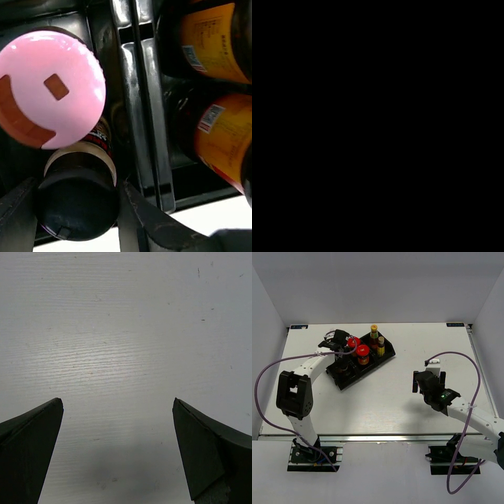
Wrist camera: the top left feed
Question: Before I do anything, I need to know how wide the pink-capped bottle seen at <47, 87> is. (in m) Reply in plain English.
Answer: I'd estimate 0.045 meters.

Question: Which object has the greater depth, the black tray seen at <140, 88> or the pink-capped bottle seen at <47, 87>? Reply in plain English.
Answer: The black tray sits farther back.

